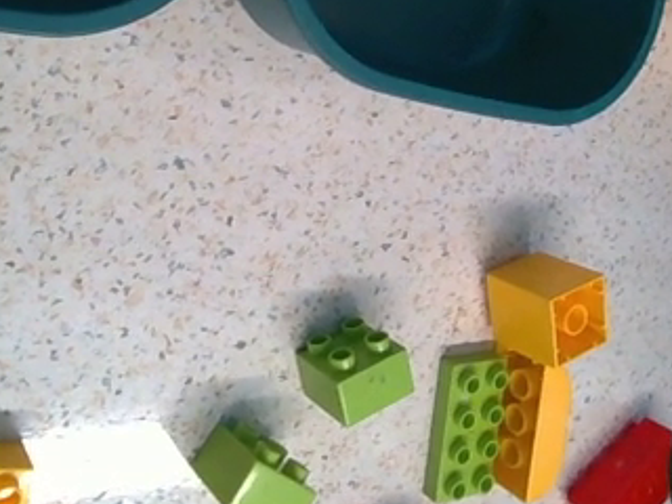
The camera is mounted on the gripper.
Depth reading at the yellow lego at (549, 303)?
(a) 0.521 metres
(b) 0.324 metres
(c) 0.202 metres
Answer: (b)
distance from camera to the light green brick at (250, 473)?
(a) 0.692 metres
(b) 0.438 metres
(c) 0.276 metres
Answer: (c)
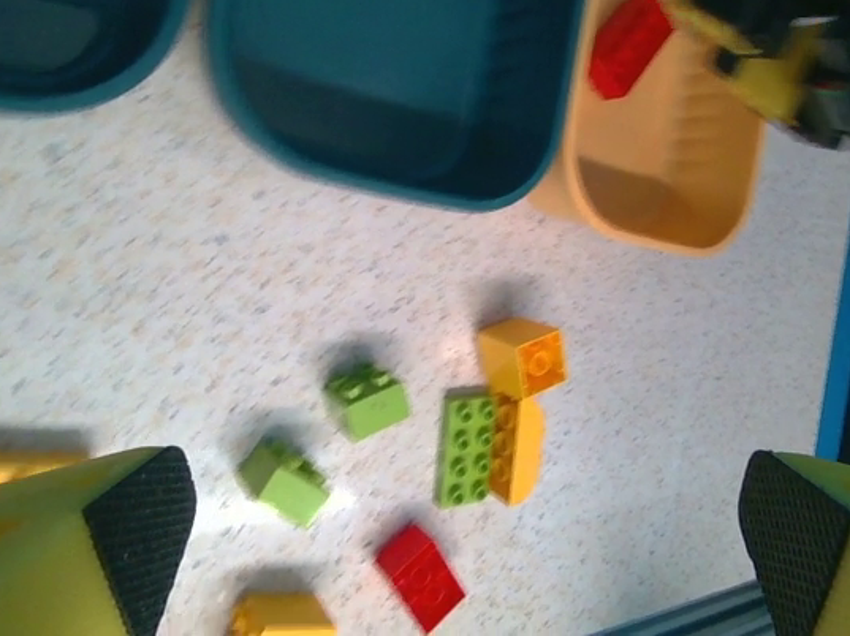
Depth reading at the yellow lego at (523, 359)?
(a) 0.337 metres
(b) 0.191 metres
Answer: (a)
distance from camera to the light green brick at (368, 397)?
(a) 0.153 metres
(b) 1.066 metres
(c) 0.559 metres
(d) 0.293 metres
Answer: (d)
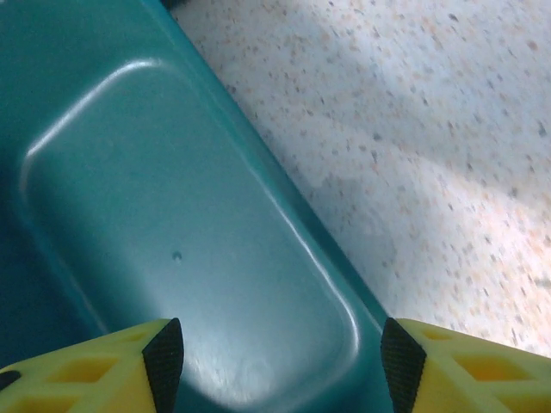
Depth reading at the teal tray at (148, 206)?
(a) 0.105 metres
(b) 0.057 metres
(c) 0.193 metres
(d) 0.031 metres
Answer: (c)
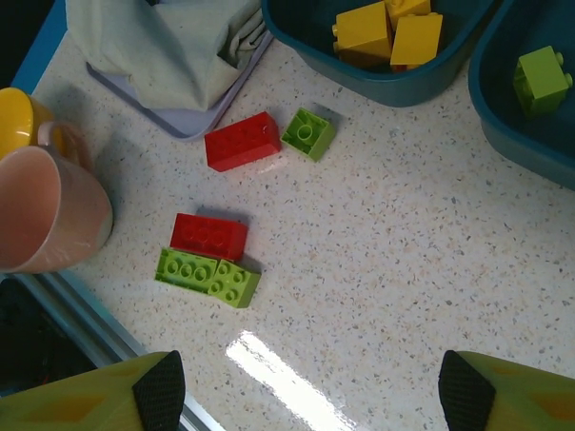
Depth reading at the small red plastic brick at (250, 140)?
(a) 0.459 metres
(b) 0.659 metres
(c) 0.320 metres
(d) 0.223 metres
Answer: (c)
